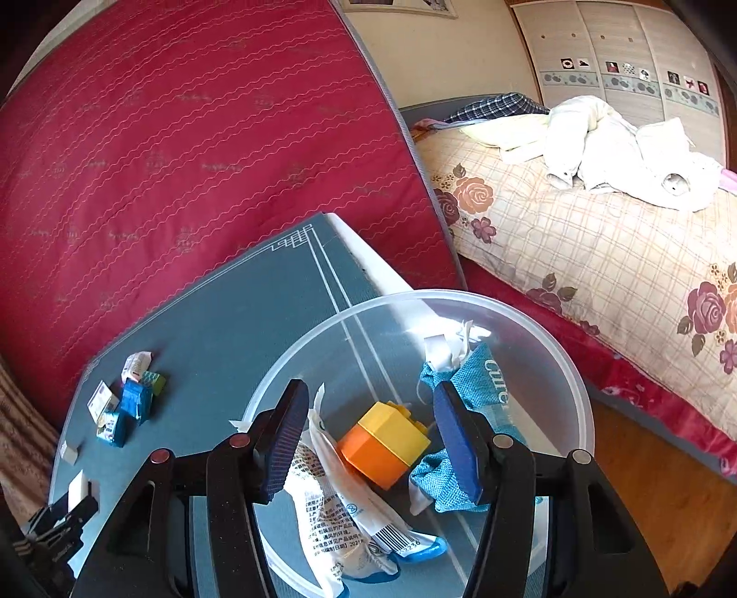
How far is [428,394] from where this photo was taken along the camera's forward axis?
0.19 meters

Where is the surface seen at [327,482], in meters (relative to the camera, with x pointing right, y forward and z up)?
(-0.021, 0.127, -0.089)

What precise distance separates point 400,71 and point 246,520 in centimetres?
211.6

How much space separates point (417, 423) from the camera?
0.15 metres

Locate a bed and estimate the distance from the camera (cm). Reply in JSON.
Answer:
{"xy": [599, 258], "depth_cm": 54.0}

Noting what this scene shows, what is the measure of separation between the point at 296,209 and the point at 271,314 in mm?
389

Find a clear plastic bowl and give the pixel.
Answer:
(550, 343)

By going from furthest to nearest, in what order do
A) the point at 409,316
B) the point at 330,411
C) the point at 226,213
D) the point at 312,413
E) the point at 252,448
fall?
the point at 226,213, the point at 409,316, the point at 330,411, the point at 312,413, the point at 252,448

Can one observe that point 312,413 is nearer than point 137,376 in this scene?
Yes

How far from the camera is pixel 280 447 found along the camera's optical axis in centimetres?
8.0

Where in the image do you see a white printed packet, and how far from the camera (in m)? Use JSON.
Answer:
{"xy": [332, 506], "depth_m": 0.114}

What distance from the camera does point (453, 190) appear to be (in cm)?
80.3

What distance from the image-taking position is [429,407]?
185 mm

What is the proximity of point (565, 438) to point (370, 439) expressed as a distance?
11.0 cm

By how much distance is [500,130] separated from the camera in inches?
28.59

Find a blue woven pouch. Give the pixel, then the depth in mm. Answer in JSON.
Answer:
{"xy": [484, 387], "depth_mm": 138}

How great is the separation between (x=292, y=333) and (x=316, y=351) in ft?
0.26

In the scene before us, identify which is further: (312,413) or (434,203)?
(434,203)

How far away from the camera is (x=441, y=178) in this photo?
83.0cm

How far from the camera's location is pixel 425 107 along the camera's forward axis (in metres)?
1.30

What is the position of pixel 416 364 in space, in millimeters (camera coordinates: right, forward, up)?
(37, 218, -41)
